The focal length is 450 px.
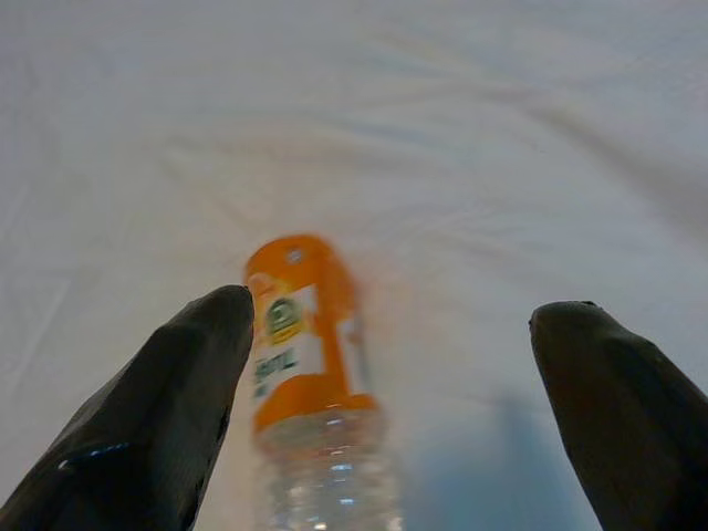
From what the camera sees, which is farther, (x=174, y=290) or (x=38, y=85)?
(x=38, y=85)

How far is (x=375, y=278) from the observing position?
25.4cm

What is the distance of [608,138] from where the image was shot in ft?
0.84

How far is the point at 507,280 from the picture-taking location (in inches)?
9.23

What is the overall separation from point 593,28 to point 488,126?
10.6cm

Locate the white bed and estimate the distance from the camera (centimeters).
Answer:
[465, 133], 28.6 centimeters

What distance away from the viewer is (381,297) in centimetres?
24.8

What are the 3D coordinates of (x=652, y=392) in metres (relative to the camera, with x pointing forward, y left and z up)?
(0.066, -0.043, -0.019)

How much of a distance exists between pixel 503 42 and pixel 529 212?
14.5 cm

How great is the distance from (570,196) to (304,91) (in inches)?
8.35

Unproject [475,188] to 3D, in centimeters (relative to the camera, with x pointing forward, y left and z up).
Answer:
(26.5, -6.7, 4.6)

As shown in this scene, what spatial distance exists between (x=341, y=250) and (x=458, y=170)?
87 mm

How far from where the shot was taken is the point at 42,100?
46.3 centimetres

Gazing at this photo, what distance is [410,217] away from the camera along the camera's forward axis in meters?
0.27

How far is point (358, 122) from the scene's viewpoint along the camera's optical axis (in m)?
0.32

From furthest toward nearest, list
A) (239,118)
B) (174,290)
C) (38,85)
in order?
(38,85)
(239,118)
(174,290)

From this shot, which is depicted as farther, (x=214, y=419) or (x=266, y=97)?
(x=266, y=97)

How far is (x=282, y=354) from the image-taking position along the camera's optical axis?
0.20m
